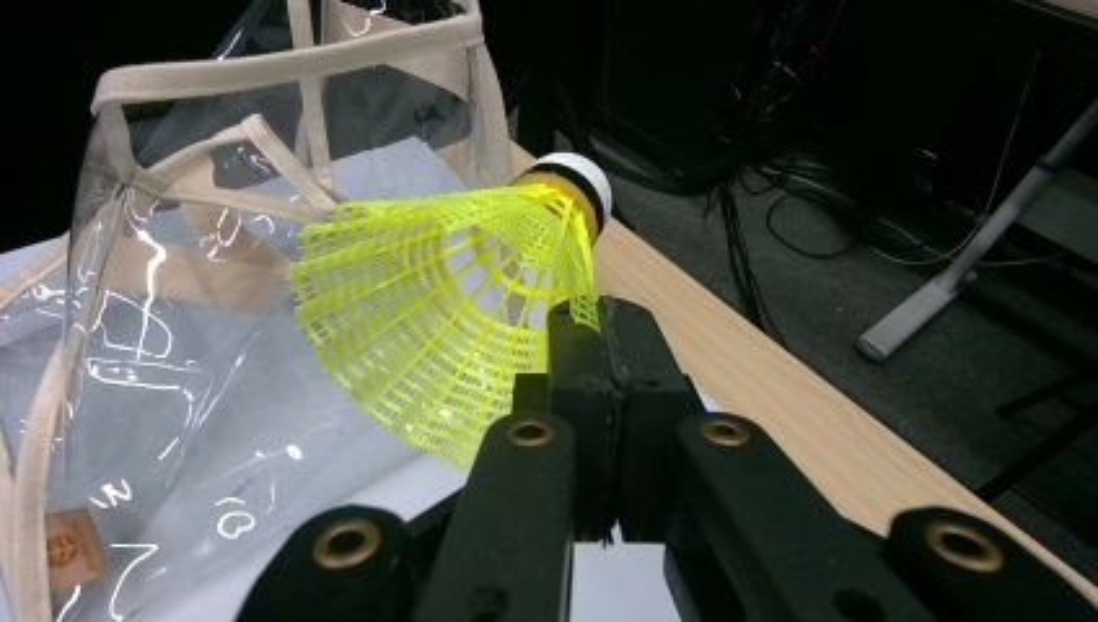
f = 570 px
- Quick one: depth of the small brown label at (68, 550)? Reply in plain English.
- The distance between the lens and the small brown label at (68, 550) is 234 millimeters.
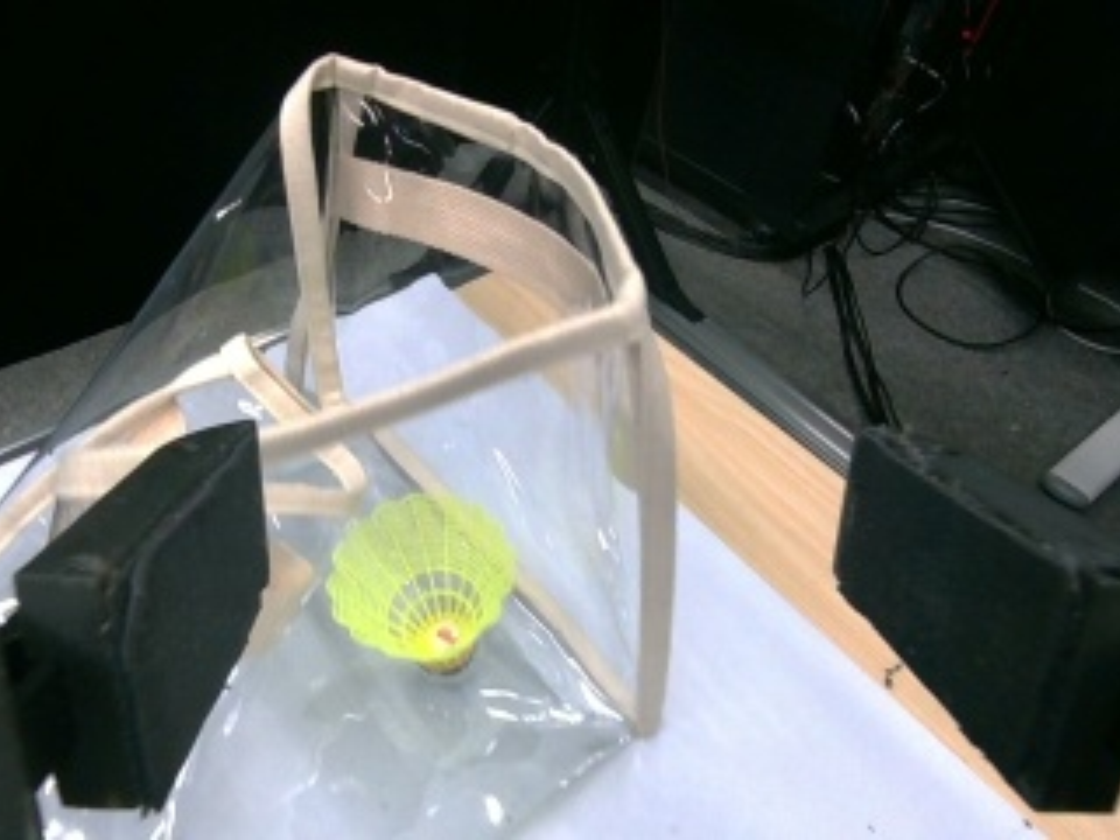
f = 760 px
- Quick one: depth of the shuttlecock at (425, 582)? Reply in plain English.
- The distance between the lens and the shuttlecock at (425, 582) is 272 millimeters.
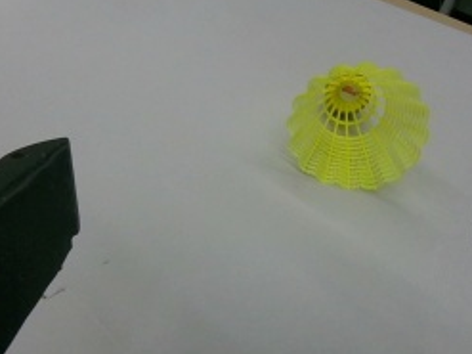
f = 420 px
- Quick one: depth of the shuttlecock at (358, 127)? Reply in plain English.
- The distance between the lens and the shuttlecock at (358, 127) is 234 millimeters.
